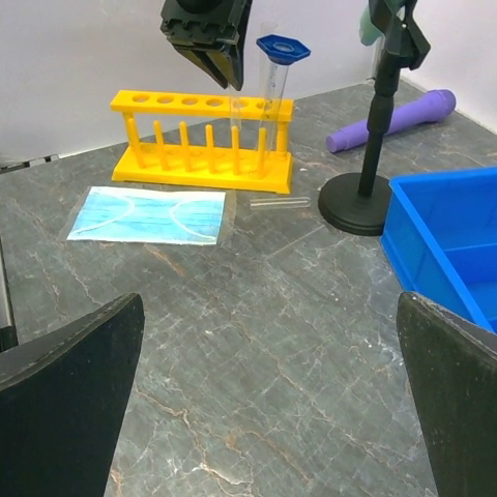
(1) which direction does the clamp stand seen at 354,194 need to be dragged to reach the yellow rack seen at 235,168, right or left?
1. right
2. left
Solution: 2
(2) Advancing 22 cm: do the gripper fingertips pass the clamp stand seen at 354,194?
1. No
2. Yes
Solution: 1
